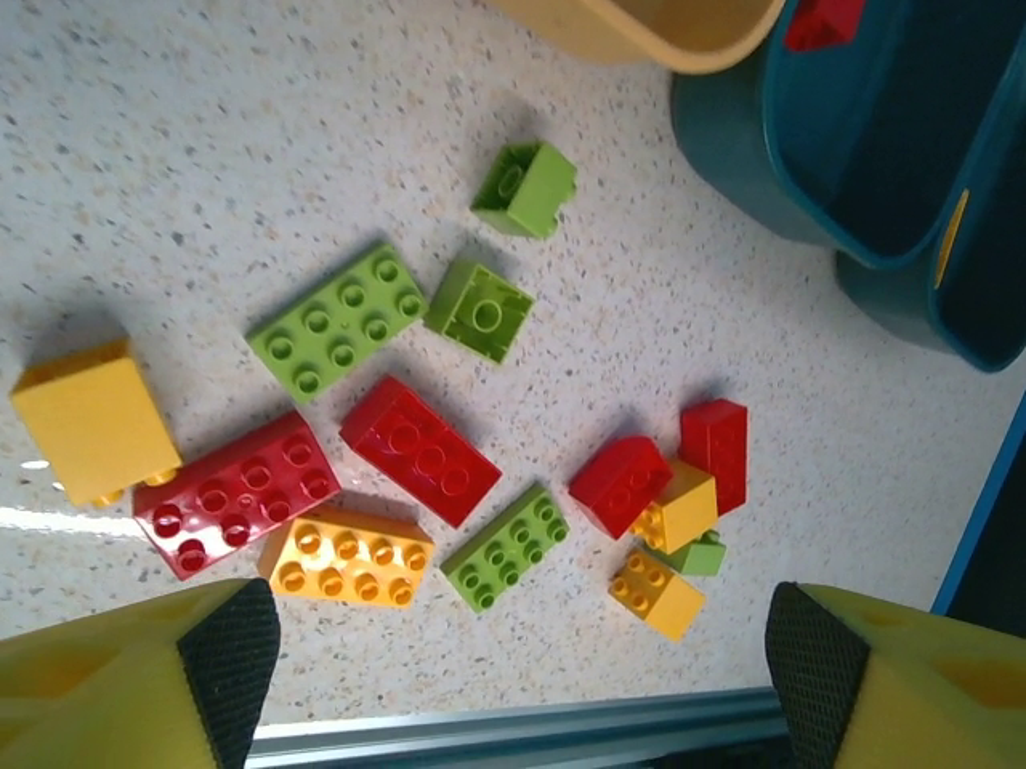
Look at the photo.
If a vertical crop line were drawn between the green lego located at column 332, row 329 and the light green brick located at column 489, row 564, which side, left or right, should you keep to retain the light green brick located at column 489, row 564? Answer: right
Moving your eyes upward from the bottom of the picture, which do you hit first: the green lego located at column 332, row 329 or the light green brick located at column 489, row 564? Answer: the light green brick
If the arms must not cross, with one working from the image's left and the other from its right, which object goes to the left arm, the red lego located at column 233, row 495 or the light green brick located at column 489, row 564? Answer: the red lego
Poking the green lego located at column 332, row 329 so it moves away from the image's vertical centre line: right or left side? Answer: right
